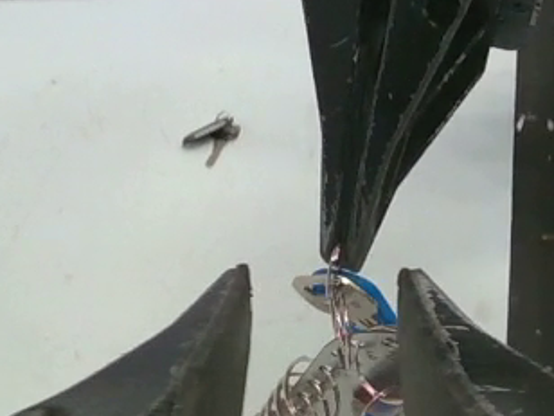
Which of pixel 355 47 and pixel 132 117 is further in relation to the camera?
pixel 132 117

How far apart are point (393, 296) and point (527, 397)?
1.284ft

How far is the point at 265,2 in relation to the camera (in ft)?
2.53

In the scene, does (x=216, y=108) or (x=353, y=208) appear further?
(x=216, y=108)

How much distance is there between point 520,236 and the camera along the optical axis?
0.49 metres

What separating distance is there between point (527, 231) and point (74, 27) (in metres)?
0.56

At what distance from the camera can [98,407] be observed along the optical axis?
8.0 cm

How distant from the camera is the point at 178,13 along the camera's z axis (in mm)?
789

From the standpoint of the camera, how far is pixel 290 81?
0.66 metres

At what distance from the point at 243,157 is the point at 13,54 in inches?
13.83

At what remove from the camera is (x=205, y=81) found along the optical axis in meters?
0.69

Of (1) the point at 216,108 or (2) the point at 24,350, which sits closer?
(2) the point at 24,350

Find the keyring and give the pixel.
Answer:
[339, 289]

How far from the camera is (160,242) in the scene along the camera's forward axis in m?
0.55

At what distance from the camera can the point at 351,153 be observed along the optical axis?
0.586ft

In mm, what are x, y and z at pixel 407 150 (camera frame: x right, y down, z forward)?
(38, -17, 203)

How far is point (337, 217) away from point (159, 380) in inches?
4.08

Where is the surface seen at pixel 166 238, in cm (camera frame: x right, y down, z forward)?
(-8.4, 2.3, 55.0)
